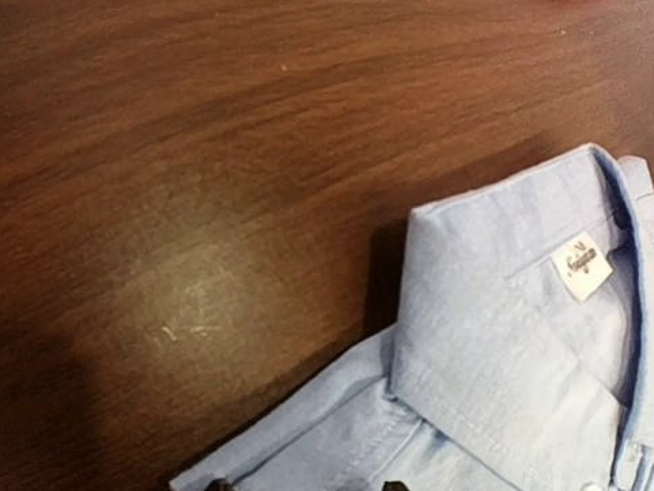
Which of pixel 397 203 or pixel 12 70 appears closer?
pixel 12 70

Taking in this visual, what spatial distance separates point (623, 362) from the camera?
146mm

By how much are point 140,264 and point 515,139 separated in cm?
15.8

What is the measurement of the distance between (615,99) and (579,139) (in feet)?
0.257

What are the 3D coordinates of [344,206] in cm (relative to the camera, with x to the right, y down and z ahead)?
(0.5, -1.2, 13.7)

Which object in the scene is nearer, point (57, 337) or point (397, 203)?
point (57, 337)

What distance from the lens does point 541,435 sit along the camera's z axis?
0.394 feet

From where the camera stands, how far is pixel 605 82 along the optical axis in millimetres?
249

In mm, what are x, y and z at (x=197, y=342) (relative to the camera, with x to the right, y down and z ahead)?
(-32, 24, 110)

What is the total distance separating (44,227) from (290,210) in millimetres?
67

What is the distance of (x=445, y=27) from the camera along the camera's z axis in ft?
0.597

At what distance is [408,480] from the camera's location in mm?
106

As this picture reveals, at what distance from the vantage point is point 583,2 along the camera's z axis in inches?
10.79

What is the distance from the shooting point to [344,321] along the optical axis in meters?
0.129

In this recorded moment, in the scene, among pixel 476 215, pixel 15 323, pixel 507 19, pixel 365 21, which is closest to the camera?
pixel 15 323

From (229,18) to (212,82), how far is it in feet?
0.089

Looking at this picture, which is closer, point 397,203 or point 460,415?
point 460,415

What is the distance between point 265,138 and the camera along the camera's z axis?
0.430ft

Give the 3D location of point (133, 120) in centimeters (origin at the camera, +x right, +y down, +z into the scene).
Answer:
(-5.2, -3.5, 11.5)

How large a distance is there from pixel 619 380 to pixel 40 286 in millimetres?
190

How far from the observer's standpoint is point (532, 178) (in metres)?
0.153

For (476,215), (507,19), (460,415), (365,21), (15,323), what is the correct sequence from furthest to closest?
(507,19), (365,21), (476,215), (460,415), (15,323)

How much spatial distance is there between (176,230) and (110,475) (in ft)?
0.212
